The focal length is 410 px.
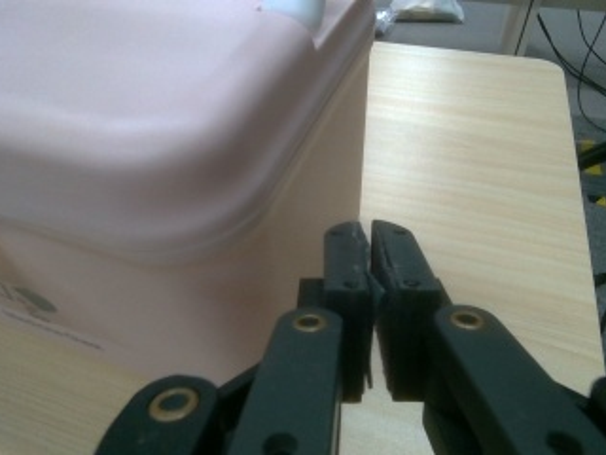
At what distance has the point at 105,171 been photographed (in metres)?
0.09

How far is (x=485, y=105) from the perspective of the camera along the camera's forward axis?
35.9 cm

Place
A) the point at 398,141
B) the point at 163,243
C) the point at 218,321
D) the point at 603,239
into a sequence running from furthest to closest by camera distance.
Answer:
the point at 603,239 → the point at 398,141 → the point at 218,321 → the point at 163,243

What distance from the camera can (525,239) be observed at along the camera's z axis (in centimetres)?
25.2

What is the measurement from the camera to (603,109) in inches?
53.85

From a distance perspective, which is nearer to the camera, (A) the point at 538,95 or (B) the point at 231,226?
(B) the point at 231,226

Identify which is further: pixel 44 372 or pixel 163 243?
pixel 44 372

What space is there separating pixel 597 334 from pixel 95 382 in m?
0.26

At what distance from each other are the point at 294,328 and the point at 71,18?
12.5 centimetres

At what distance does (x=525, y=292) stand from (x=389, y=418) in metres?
0.11

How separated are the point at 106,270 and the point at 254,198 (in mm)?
54

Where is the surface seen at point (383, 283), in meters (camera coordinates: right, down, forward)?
(0.016, 0.011, 0.080)

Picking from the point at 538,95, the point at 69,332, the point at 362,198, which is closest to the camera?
the point at 69,332

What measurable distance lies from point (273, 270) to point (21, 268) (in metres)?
0.09

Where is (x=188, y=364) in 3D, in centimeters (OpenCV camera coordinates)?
(-4.7, 5.6, 17.2)

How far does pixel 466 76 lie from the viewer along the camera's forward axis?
39.6 cm

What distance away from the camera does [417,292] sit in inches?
2.81

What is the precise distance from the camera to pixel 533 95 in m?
0.36

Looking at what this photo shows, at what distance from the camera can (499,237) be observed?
25.4 centimetres

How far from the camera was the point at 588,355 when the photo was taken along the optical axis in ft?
0.65

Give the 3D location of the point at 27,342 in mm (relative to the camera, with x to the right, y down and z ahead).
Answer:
(-149, 62, 231)

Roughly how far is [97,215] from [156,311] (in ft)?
0.17

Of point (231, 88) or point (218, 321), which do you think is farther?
point (218, 321)
